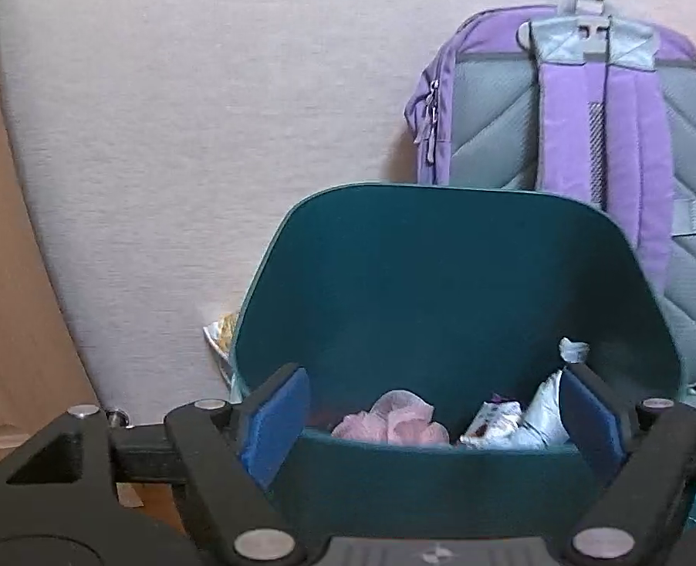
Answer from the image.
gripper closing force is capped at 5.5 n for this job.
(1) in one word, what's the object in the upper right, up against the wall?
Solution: backpack
(2) Along the viewing direction, how far away is the purple-and-grey fabric backpack @ (596, 131)? Reply in plain English.
Solution: Approximately 49.7 cm.
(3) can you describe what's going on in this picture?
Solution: a gripper with blue pads is held in front of an open dark teal bin that has a pink puffy item and some shiny wrapper-like things inside. a backpack with its straps showing is behind the bin on the right, against a pale wall. there's a brown wooden surface along the left edge.
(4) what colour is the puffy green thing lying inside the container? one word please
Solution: pink
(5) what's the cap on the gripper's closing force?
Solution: 5.5 n
